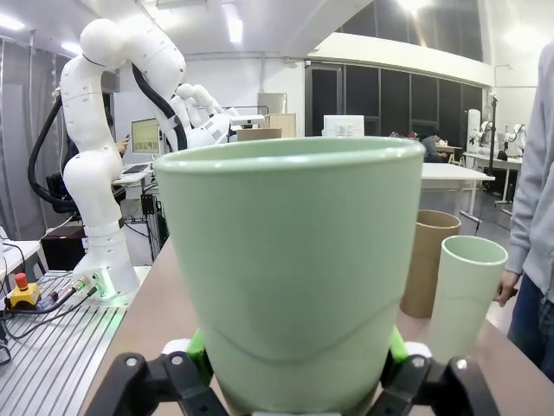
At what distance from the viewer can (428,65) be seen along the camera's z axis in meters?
5.334

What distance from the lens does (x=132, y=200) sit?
250.7 cm

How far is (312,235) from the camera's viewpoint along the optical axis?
0.060 m

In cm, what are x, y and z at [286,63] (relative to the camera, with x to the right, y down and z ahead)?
(18.8, -296.8, 542.5)

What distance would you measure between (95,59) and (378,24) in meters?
6.095

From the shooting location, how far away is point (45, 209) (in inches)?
141.46

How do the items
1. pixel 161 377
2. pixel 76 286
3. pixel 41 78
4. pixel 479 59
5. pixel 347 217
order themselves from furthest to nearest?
pixel 479 59 → pixel 41 78 → pixel 76 286 → pixel 161 377 → pixel 347 217

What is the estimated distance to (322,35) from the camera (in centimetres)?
446.0

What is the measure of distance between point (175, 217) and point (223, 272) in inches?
0.66

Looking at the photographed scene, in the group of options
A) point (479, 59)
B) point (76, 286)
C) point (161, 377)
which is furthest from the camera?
point (479, 59)

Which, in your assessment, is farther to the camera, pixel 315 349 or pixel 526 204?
pixel 526 204

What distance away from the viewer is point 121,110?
5.442m

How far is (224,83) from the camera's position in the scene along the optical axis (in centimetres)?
550.6

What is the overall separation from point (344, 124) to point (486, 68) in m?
4.035

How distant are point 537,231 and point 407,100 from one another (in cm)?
603.7

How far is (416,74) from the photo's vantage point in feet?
17.850

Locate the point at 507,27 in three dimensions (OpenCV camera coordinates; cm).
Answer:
(471.2, -391.8, 418.9)

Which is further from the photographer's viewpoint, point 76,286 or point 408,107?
point 408,107

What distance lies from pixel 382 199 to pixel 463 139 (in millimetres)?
7324

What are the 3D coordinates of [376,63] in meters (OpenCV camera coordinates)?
(1.960, -3.050, 5.359)

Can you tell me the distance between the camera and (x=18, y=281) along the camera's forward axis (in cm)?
65.1

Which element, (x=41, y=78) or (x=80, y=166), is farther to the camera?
(x=41, y=78)

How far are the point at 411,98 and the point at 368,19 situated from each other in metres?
1.822
